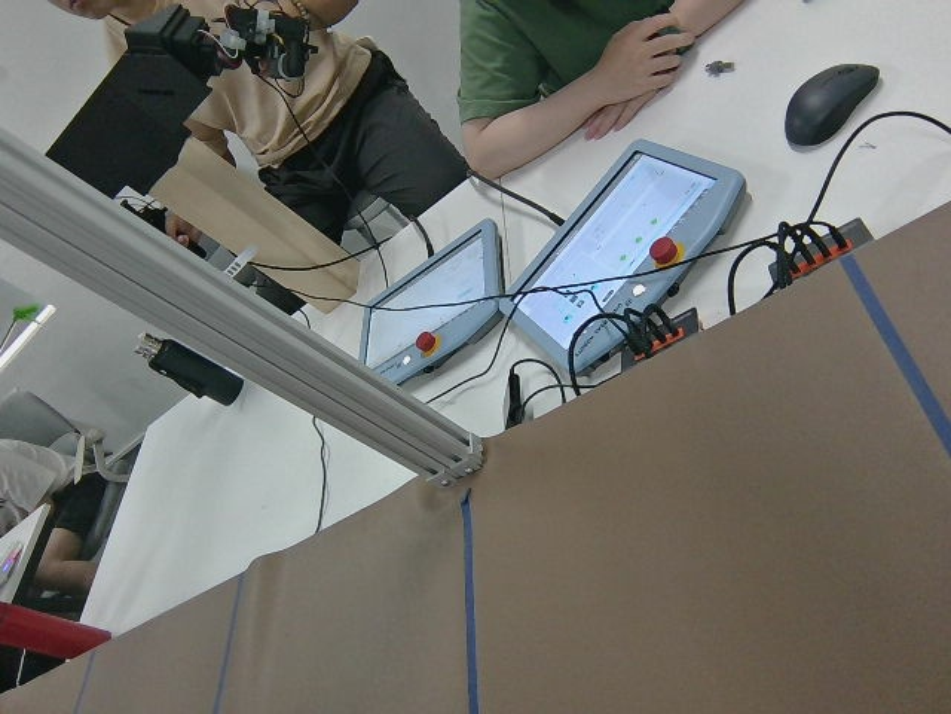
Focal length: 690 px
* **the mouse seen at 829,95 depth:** 29 inches
